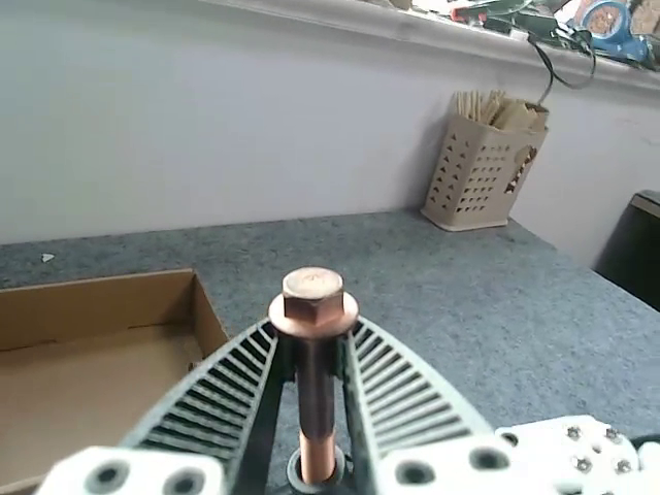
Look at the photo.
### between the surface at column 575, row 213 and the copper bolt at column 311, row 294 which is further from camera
The surface at column 575, row 213 is deeper.

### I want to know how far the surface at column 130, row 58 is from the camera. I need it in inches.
The camera is 16.1 in from the surface at column 130, row 58.

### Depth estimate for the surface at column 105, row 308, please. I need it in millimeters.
Roughly 353 mm from the viewpoint.

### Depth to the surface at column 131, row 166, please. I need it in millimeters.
About 461 mm from the camera.

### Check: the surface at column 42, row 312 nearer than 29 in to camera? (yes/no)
yes

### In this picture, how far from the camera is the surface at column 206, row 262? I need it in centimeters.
Somewhere near 48.2 cm.

